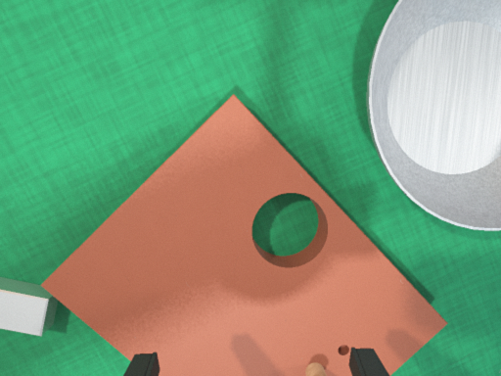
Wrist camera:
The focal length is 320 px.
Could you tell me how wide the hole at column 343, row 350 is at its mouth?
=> approximately 0.3 inches
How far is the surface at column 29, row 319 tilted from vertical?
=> approximately 90 degrees
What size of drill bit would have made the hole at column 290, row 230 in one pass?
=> approximately 1.7 inches
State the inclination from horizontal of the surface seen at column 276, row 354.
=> approximately 0 degrees
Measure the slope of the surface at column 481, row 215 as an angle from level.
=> approximately 61 degrees
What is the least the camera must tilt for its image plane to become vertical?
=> approximately 81 degrees
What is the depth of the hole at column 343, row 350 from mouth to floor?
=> approximately 0.2 inches
